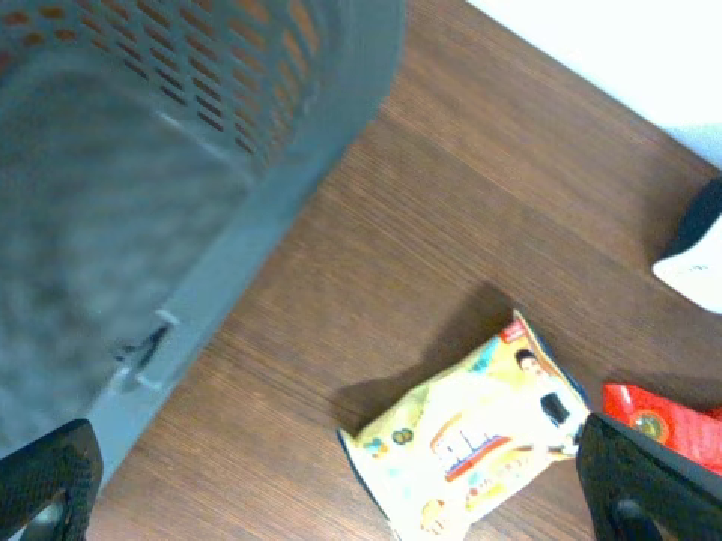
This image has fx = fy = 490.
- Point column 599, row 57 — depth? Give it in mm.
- I'd estimate 480 millimetres.
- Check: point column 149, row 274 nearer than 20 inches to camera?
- Yes.
